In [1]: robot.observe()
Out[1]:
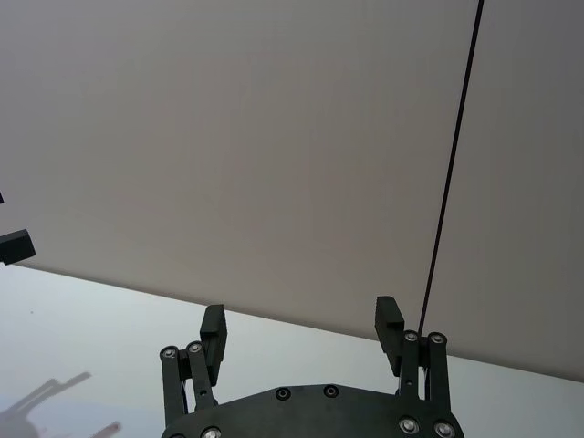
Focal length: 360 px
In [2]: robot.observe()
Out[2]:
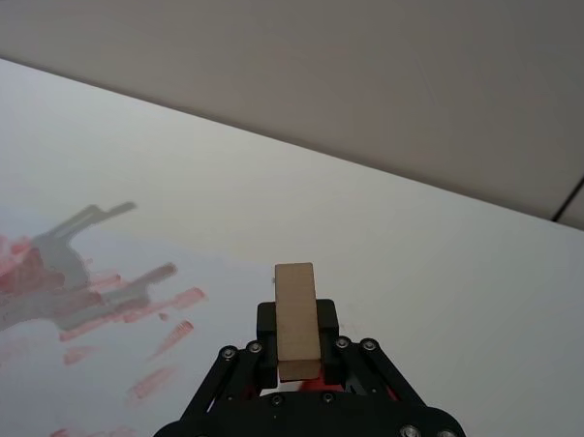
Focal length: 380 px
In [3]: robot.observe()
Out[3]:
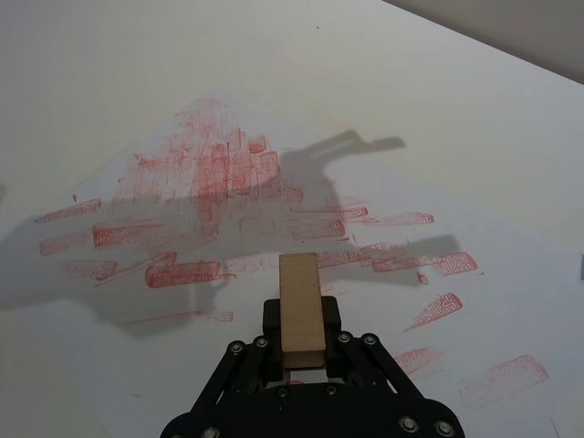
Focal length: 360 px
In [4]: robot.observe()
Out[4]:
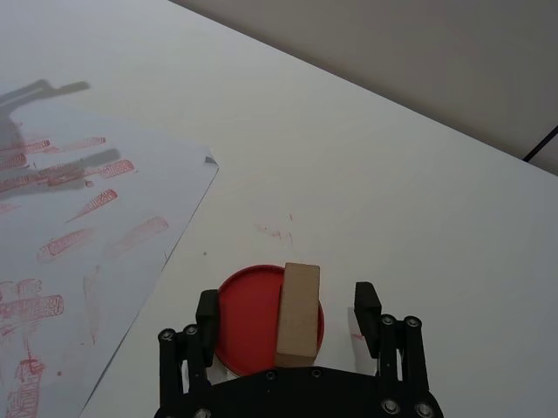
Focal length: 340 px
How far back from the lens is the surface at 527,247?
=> approx. 25.5 cm
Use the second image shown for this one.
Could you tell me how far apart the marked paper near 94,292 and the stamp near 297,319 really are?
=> approx. 18.2 cm
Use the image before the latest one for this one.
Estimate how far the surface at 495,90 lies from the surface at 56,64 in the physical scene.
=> approx. 35.3 cm
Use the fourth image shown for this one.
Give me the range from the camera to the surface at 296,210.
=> approx. 24.6 cm
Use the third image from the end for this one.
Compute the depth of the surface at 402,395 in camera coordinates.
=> approx. 11.9 cm
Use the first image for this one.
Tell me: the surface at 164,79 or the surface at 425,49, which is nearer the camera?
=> the surface at 425,49
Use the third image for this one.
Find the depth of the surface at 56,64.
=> approx. 30.8 cm
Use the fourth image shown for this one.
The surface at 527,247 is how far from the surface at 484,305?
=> approx. 6.7 cm
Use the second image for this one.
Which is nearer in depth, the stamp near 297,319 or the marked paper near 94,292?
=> the stamp
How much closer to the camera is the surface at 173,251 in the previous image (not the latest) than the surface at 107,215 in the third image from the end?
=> 10.7 cm
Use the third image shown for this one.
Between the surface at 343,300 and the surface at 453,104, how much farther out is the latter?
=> approx. 5.8 cm
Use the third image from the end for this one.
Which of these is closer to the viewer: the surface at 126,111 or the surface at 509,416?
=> the surface at 509,416
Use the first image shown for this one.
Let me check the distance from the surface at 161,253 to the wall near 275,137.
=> approx. 24.6 cm
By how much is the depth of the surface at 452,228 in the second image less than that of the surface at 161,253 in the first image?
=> 19.0 cm
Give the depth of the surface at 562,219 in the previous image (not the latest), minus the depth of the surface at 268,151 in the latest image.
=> -7.8 cm
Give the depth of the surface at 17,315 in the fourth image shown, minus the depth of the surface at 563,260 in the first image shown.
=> -21.6 cm
